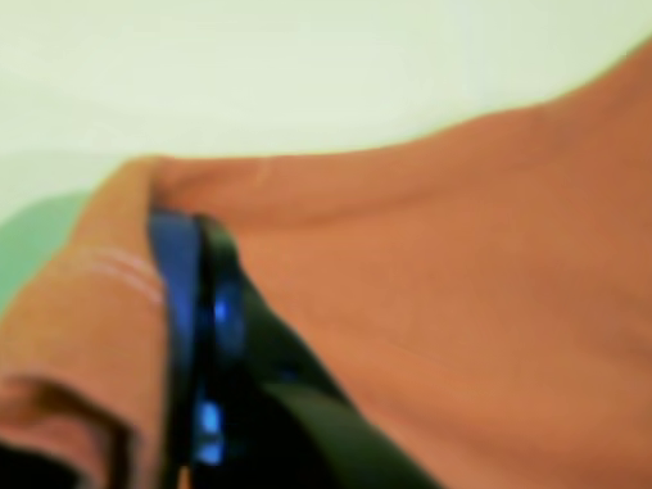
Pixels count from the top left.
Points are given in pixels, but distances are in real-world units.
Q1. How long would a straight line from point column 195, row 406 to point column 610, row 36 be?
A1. 230 millimeters

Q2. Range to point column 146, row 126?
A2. 142 millimeters

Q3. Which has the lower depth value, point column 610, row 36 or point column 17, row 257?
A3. Point column 17, row 257

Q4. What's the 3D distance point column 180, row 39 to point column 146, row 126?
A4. 22 millimeters

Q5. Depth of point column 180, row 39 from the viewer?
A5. 150 millimeters

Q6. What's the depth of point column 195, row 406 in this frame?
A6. 96 millimeters

